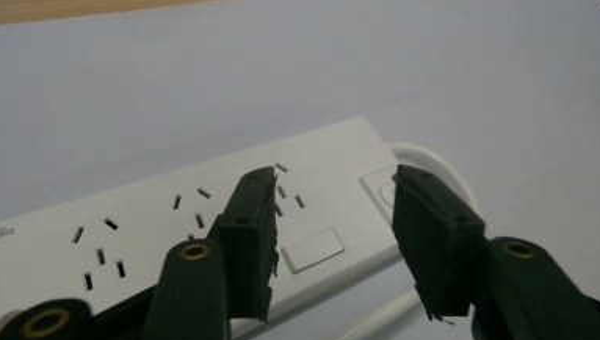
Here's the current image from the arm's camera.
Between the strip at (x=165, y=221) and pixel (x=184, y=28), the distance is twenty centimetres.
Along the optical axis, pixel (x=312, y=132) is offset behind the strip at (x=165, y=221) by five centimetres.
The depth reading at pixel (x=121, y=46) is twenty-seven centimetres.
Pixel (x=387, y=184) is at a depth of nineteen centimetres.
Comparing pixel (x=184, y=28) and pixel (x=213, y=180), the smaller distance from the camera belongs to pixel (x=213, y=180).
